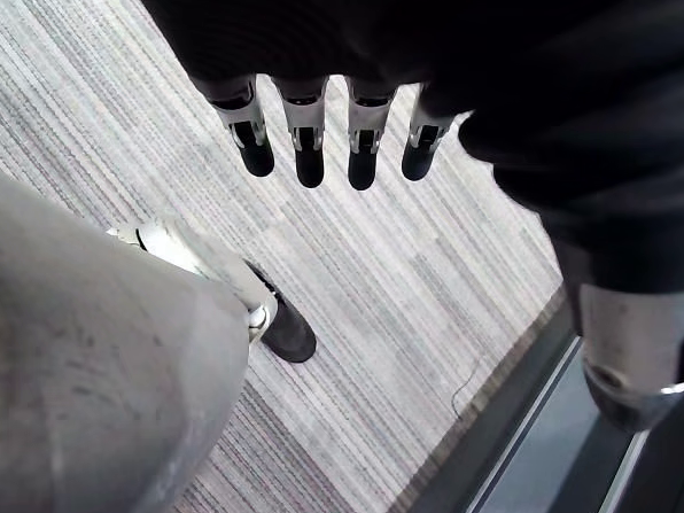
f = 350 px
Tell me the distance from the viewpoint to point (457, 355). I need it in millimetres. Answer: 610 mm
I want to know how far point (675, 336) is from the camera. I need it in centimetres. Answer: 7.1 cm
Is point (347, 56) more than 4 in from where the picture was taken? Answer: no
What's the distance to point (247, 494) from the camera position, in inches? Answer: 17.7 in
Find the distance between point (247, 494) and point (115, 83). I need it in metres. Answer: 0.587 m
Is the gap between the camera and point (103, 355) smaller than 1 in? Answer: no
